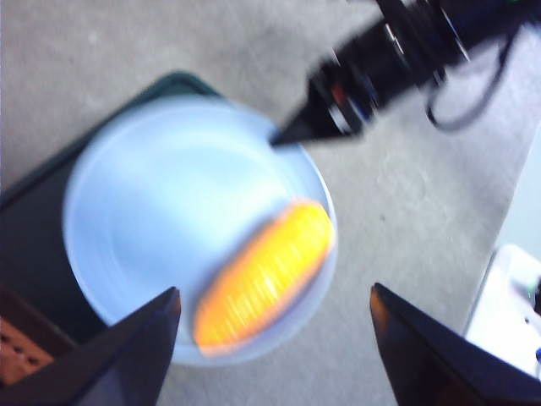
does the gripper need to shift right to line up with the plate at (169, 194)
Yes or no?

no

How far away from the viewer does the plate at (169, 194) sit?

I'd estimate 12.5 inches.

What's the straight-line gap from fingertip to the corn at (263, 276)?

Looks like 7.3 inches.

